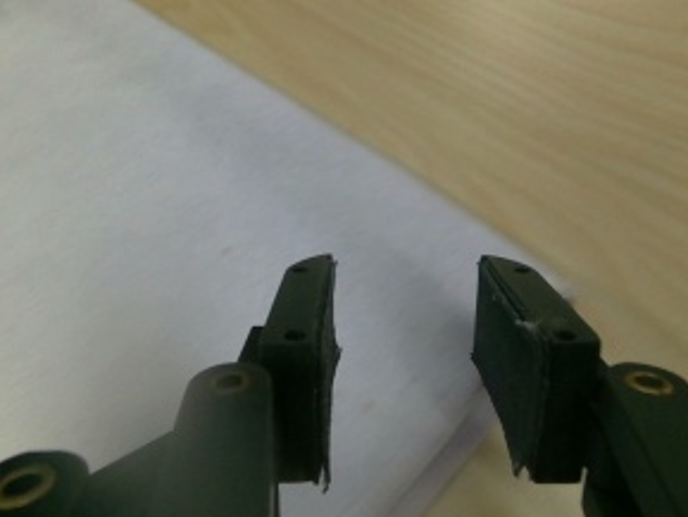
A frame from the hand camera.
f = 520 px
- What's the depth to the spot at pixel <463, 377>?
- It's roughly 143 mm from the lens.
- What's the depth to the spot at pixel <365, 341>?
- It's roughly 154 mm from the lens.
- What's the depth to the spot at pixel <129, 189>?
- It's roughly 205 mm from the lens.
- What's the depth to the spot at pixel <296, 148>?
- It's roughly 198 mm from the lens.
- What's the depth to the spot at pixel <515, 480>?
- It's roughly 127 mm from the lens.
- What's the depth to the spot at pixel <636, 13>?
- It's roughly 199 mm from the lens.
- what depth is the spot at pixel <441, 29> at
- Approximately 217 mm.
